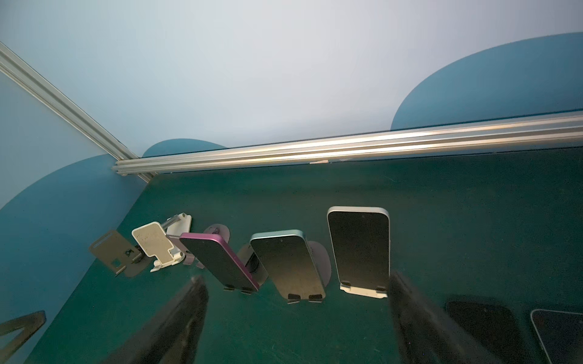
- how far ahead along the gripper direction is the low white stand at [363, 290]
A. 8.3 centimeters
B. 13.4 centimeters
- B.
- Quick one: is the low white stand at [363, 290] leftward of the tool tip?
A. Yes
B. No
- B.
